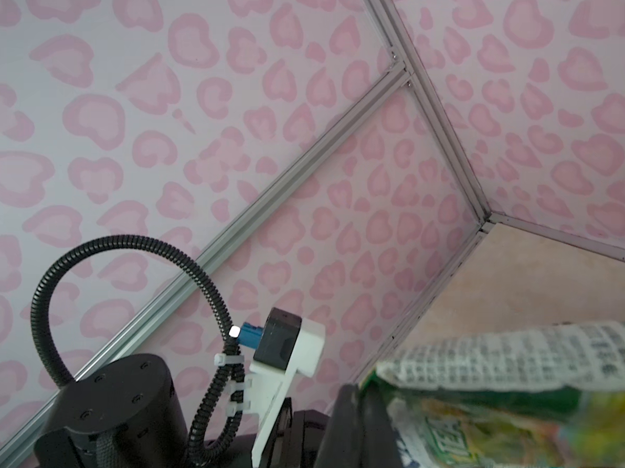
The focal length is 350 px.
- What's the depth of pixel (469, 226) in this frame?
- 84.2 centimeters
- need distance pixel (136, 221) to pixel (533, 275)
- 69.0 centimeters
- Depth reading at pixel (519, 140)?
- 58.3 centimeters
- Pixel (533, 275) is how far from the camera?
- 62.4 centimeters
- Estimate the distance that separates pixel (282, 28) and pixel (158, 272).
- 42.1 centimeters
